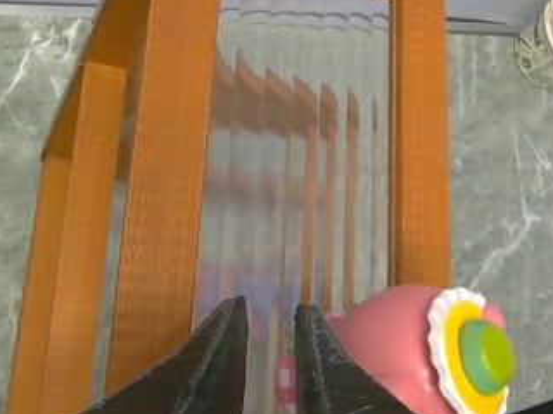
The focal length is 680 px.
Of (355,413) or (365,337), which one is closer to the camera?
(355,413)

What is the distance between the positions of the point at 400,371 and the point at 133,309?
0.223 feet

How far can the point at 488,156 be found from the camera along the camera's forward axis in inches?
25.70

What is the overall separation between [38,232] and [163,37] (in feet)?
0.907

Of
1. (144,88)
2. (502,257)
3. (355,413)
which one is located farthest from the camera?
(502,257)

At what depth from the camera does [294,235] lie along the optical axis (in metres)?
0.205

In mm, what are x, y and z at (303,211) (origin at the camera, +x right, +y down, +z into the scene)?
(8, 1, 209)

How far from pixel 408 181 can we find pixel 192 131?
0.073 meters

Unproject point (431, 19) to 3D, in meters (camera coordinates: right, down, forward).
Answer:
(0.055, -0.066, 0.241)

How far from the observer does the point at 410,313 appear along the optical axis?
14.6cm

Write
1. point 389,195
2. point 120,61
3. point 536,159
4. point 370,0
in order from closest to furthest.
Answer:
point 389,195
point 370,0
point 120,61
point 536,159

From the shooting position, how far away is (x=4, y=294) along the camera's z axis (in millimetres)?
430

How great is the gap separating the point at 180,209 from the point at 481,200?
0.503 metres

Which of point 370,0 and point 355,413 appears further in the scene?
point 370,0

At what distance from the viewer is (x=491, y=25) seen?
2.316 ft

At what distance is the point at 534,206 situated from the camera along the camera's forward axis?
26.10 inches

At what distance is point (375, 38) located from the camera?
239 millimetres

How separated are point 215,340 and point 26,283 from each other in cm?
34.5

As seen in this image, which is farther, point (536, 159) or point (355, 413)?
point (536, 159)

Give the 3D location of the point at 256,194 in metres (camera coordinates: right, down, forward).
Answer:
(-0.006, -0.004, 0.202)

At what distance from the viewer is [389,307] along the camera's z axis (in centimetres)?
14.9

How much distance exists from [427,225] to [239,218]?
6.3 centimetres

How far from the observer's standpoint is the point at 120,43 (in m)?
0.312
